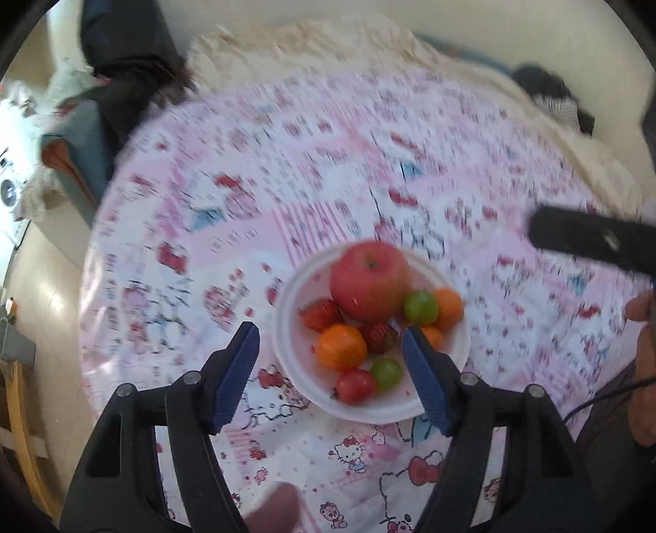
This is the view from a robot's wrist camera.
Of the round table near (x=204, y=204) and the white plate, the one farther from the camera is the round table.
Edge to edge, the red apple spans 7 cm.
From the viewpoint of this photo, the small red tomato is 19 cm away.
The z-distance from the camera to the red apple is 22 cm.
